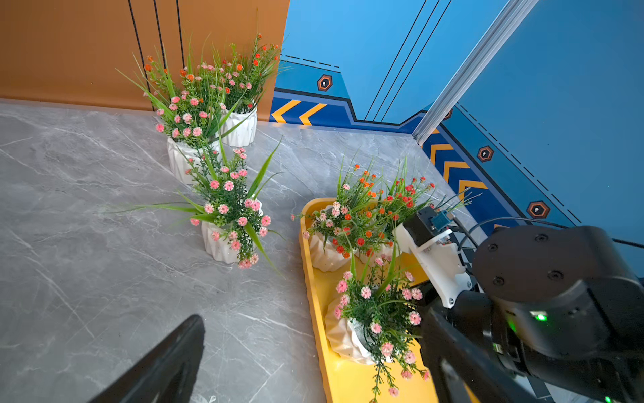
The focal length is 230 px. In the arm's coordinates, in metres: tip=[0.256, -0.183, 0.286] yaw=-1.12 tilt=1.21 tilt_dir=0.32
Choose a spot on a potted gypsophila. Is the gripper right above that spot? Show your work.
Potted gypsophila: pixel (372, 316)
Spot straight below the gripper: (243, 382)
Offset right in the image ≈ 0.121 m
Offset up in the image ≈ 0.049 m
Image right, in the arm's axes = (cos(yaw), sin(yaw)) = (cos(-1.12), sin(-1.12)) = (0.436, -0.900)
Image up, in the arm's axes = (-sin(yaw), cos(yaw)) = (0.900, 0.436)
Move = offset right · image right + offset up · image up = 0.121 · (0.436, -0.900) + 0.049 · (0.900, 0.436) = (0.097, -0.088) m
New position = tip + move = (0.256, -0.183) + (0.097, -0.088) = (0.353, -0.271) m
Distance to move = √(0.097² + (-0.088)²) = 0.131 m
Lined up (within 0.02 m)? 0.131 ≥ 0.02, so no
